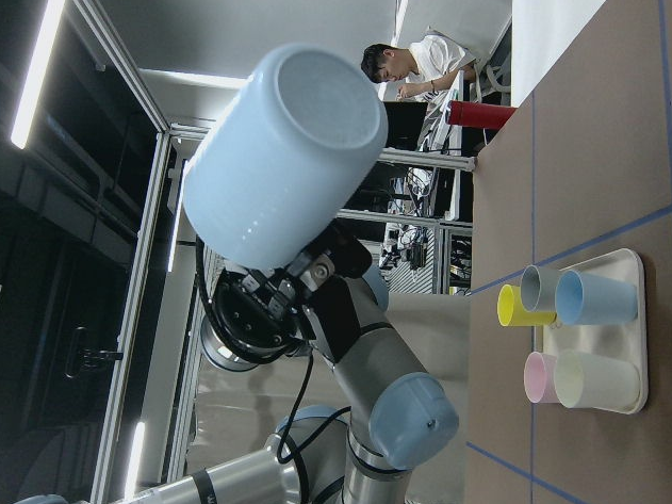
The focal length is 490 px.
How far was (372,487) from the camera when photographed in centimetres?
46.8

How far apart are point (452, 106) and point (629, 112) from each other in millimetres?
651

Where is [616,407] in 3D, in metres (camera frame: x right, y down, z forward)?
(0.363, 0.202, 0.637)

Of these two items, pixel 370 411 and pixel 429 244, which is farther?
pixel 429 244

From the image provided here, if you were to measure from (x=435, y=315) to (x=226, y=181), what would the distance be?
5.641 feet

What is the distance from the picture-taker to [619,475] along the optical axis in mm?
660

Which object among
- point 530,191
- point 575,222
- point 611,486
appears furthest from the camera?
point 530,191

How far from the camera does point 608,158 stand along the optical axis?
76.4 centimetres

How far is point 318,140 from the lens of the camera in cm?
27.9

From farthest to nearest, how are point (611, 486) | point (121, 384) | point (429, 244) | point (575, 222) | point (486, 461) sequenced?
point (429, 244) → point (121, 384) → point (486, 461) → point (575, 222) → point (611, 486)

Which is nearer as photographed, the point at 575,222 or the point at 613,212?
the point at 613,212

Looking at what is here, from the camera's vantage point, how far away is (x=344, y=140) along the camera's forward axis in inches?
11.30

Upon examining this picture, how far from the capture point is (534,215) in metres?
1.017

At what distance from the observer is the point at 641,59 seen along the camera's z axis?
70.2 centimetres

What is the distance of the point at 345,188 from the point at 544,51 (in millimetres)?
1224

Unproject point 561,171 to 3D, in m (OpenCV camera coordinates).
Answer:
(0.421, -0.151, 0.918)

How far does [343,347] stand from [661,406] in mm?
449

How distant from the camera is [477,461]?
119.2 cm

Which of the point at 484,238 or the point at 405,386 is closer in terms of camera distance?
the point at 405,386

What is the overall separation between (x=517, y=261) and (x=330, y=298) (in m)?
0.802

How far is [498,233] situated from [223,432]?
1269 millimetres

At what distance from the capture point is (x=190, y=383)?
6.125ft

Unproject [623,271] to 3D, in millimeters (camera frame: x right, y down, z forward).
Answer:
(404, 27, 691)
